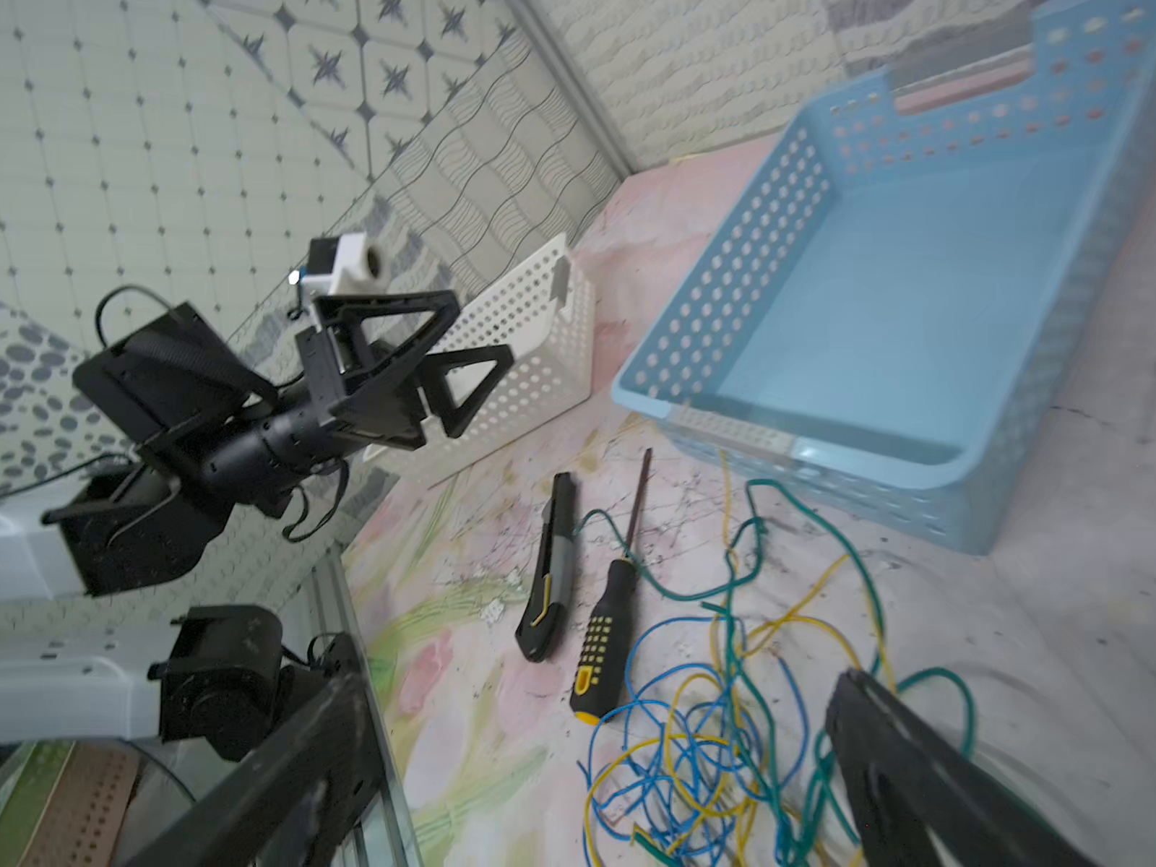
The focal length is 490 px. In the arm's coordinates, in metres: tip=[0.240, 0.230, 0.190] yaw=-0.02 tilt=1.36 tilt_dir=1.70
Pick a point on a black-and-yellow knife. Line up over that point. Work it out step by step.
Black-and-yellow knife: at (543, 615)
Going straight down, the gripper lands at: (854, 863)
Gap right in the picture ~ -0.153 m
Gap up in the picture ~ 0.134 m
Picture right, in the arm's axes = (cos(yaw), sin(yaw)) = (cos(-0.02), sin(-0.02)) = (1.000, -0.020)
Picture up, in the arm's axes = (-sin(yaw), cos(yaw)) = (0.020, 1.000)
Move = gap right * picture right + gap up * picture up = -0.153 * (1.000, -0.020) + 0.134 * (0.020, 1.000) = (-0.150, 0.137) m
Goal = tip + move = (0.240, 0.230) + (-0.150, 0.137) = (0.090, 0.367) m
Distance to move = sqrt((-0.150)**2 + 0.137**2) = 0.203 m
Lined up before moving (within 0.02 m)? 0.203 >= 0.02, so no
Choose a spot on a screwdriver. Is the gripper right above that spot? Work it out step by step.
Screwdriver: at (596, 691)
Going straight down, the gripper lands at: (854, 863)
Gap right in the picture ~ -0.108 m
Gap up in the picture ~ 0.077 m
Picture right, in the arm's axes = (cos(yaw), sin(yaw)) = (cos(-0.02), sin(-0.02)) = (1.000, -0.020)
Picture up, in the arm's axes = (-sin(yaw), cos(yaw)) = (0.020, 1.000)
Move = gap right * picture right + gap up * picture up = -0.108 * (1.000, -0.020) + 0.077 * (0.020, 1.000) = (-0.106, 0.079) m
Goal = tip + move = (0.240, 0.230) + (-0.106, 0.079) = (0.134, 0.309) m
Distance to move = sqrt((-0.106)**2 + 0.079**2) = 0.132 m
Lined up (within 0.02 m)? 0.132 >= 0.02, so no
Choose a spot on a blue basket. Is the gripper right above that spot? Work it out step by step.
Blue basket: at (856, 347)
Going straight down, the gripper lands at: (854, 863)
Gap right in the picture ~ 0.098 m
Gap up in the picture ~ 0.240 m
Picture right, in the arm's axes = (cos(yaw), sin(yaw)) = (cos(-0.02), sin(-0.02)) = (1.000, -0.020)
Picture up, in the arm's axes = (-sin(yaw), cos(yaw)) = (0.020, 1.000)
Move = gap right * picture right + gap up * picture up = 0.098 * (1.000, -0.020) + 0.240 * (0.020, 1.000) = (0.103, 0.238) m
Goal = tip + move = (0.240, 0.230) + (0.103, 0.238) = (0.343, 0.468) m
Distance to move = sqrt(0.103**2 + 0.238**2) = 0.259 m
Lined up (within 0.02 m)? 0.259 >= 0.02, so no
